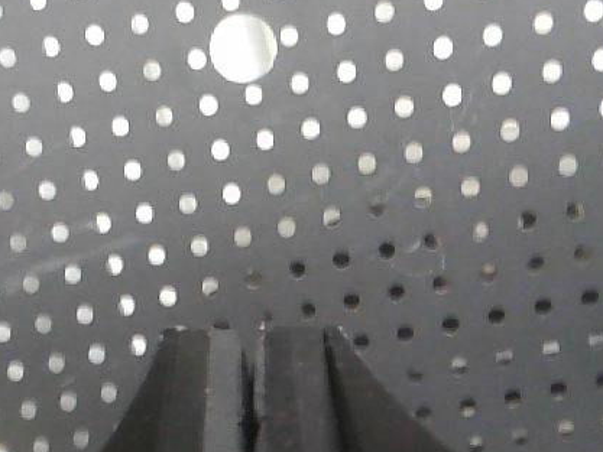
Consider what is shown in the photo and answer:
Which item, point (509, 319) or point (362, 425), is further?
point (509, 319)

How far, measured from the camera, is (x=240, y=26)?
241 millimetres

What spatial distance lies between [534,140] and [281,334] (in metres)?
0.167

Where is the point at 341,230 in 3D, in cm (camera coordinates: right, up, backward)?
(1.4, -0.2, -25.7)

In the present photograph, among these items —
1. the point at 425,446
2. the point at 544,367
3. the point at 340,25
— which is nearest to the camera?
the point at 425,446

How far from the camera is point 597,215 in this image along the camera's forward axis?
0.254m

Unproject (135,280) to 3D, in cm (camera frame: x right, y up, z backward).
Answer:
(-6.2, -2.1, -26.3)

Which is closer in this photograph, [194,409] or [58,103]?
[194,409]

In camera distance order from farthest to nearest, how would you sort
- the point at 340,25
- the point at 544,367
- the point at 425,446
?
the point at 544,367 → the point at 340,25 → the point at 425,446

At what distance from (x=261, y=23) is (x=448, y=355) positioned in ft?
0.446

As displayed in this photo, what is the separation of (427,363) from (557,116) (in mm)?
98

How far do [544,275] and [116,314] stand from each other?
155 millimetres

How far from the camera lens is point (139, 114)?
0.814ft

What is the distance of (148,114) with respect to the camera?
24.8cm

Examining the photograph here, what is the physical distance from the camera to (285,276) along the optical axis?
0.858 feet

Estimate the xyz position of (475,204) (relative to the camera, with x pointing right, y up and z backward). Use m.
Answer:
(0.060, 0.008, -0.253)

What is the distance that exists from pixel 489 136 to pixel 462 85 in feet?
0.065

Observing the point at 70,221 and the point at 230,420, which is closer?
the point at 230,420

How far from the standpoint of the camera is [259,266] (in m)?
0.261

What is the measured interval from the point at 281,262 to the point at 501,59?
10.2 cm

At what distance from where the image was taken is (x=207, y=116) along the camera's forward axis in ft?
0.812

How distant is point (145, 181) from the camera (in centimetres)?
25.4

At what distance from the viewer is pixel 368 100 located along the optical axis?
0.244m
